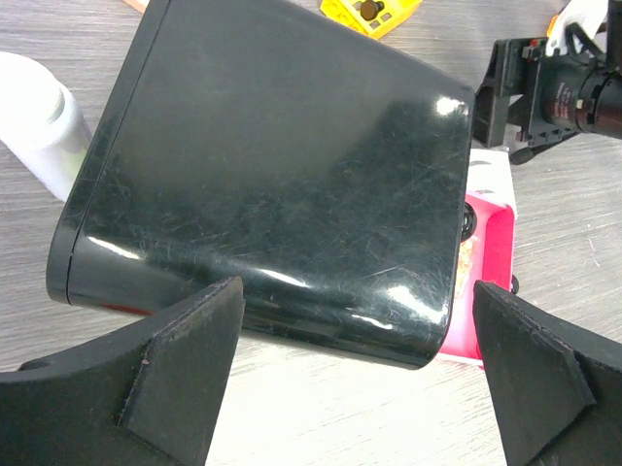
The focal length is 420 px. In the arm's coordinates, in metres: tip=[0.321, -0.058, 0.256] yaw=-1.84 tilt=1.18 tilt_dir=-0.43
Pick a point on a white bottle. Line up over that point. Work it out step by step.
White bottle: pixel (32, 116)
Going straight down, the gripper lands at: (315, 302)
Error right in the image ≈ -0.143 m
Error up in the image ≈ 0.096 m
Image right, in the arm's axes = (cos(yaw), sin(yaw)) = (cos(-1.84), sin(-1.84)) = (-0.266, -0.964)
Image up, in the arm's axes = (-sin(yaw), cos(yaw)) = (0.964, -0.266)
Move = error right × image right + error up × image up = -0.143 × (-0.266, -0.964) + 0.096 × (0.964, -0.266) = (0.131, 0.112) m
Target = tip + move = (0.321, -0.058) + (0.131, 0.112) = (0.452, 0.054) m
Distance to move = √(0.131² + 0.112²) = 0.172 m
Lined up before moving (within 0.02 m)? 0.172 ≥ 0.02, so no
